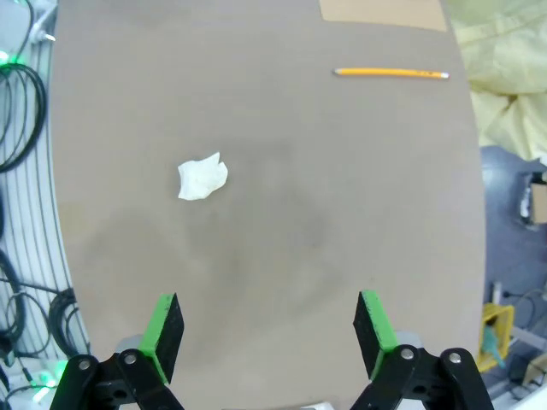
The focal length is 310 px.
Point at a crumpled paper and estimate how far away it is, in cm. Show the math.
Position in the image: (202, 178)
Endpoints: (180, 184), (227, 170)
Size in the image = sqrt((227 - 180)^2 + (184 - 170)^2) = 49 px
True size: about 5.5 cm
Distance = focal length * true size / size in the image = 310 * 5.5 / 49 = 34.8 cm
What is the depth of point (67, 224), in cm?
33.3
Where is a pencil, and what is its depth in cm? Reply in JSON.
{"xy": [391, 73], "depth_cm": 35.9}
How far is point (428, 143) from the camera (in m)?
0.38
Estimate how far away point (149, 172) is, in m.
0.34
